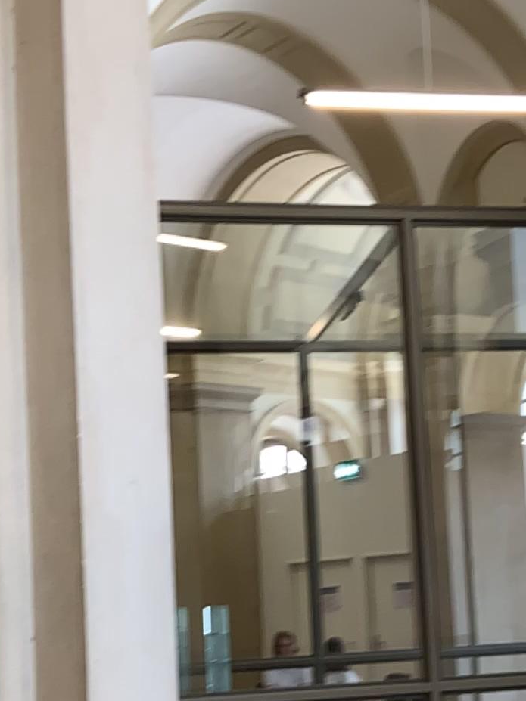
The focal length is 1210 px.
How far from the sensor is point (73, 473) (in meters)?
3.65

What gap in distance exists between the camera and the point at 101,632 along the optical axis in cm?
358

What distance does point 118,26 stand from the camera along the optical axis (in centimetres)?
411

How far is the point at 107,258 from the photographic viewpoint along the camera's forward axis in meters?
3.89

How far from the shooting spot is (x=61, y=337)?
145 inches
